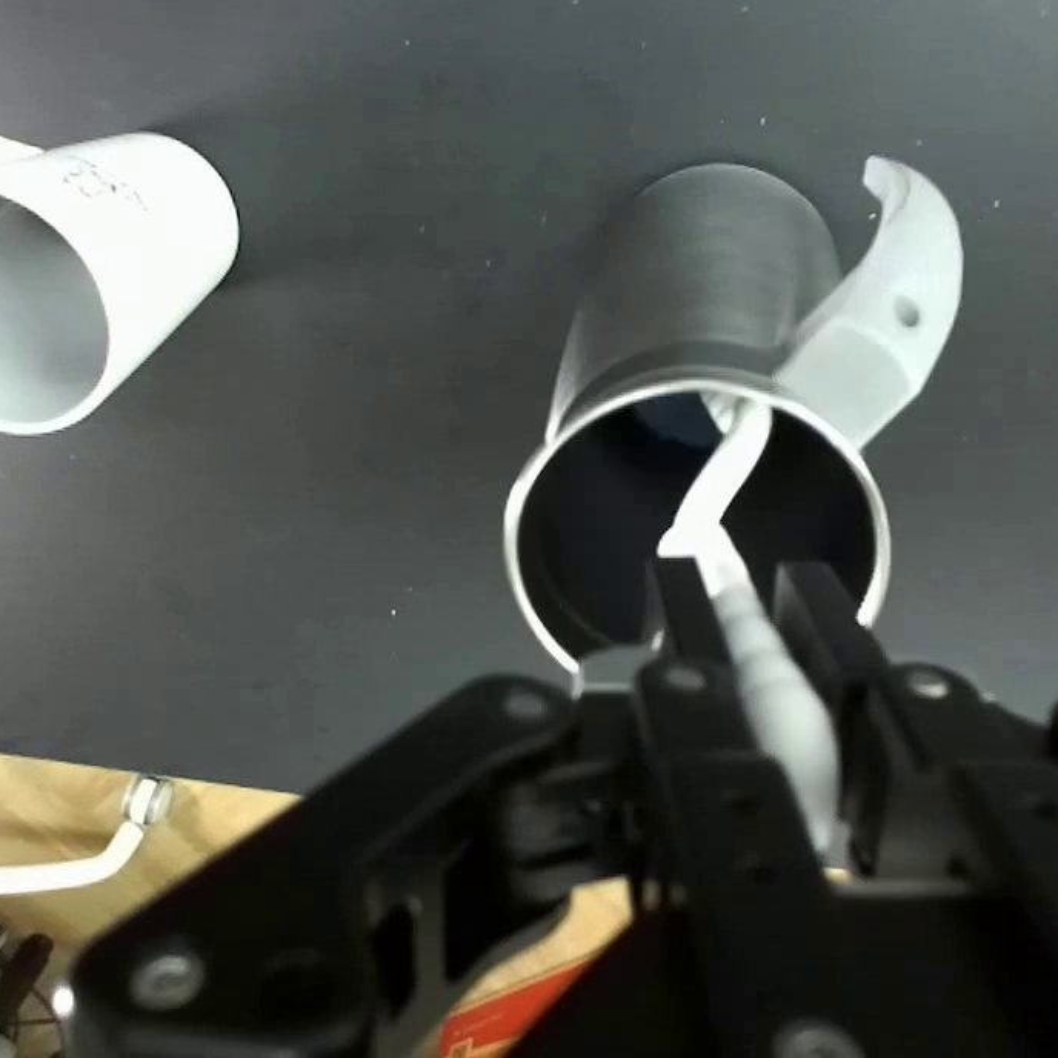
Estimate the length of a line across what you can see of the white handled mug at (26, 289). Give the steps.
Physical size ≈ 9.3 cm
Endpoints: (11, 433), (41, 152)
Size in pixels = √((41 − 11)² + (433 − 152)²) = 283 px
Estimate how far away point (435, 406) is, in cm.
49.5
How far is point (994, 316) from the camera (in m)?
0.445
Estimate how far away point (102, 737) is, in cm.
61.5
